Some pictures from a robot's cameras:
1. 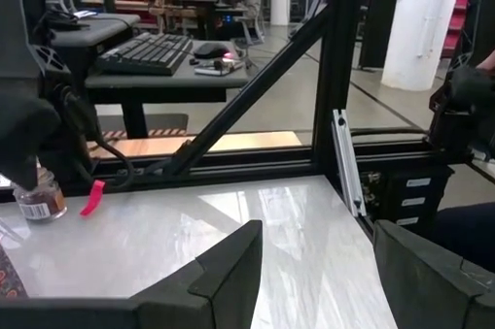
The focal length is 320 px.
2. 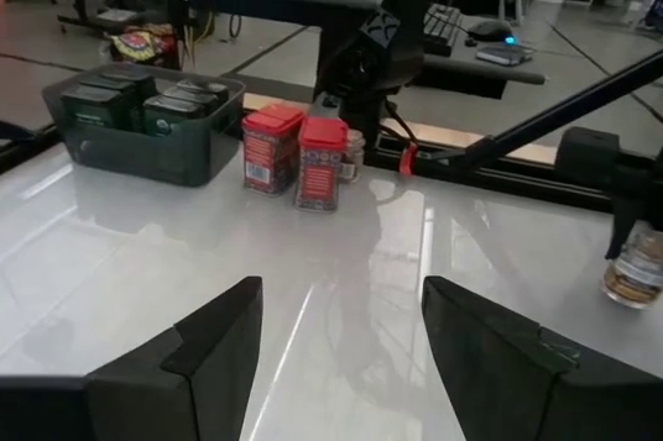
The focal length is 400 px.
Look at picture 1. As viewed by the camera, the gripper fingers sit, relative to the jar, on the right.
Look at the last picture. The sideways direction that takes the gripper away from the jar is left.
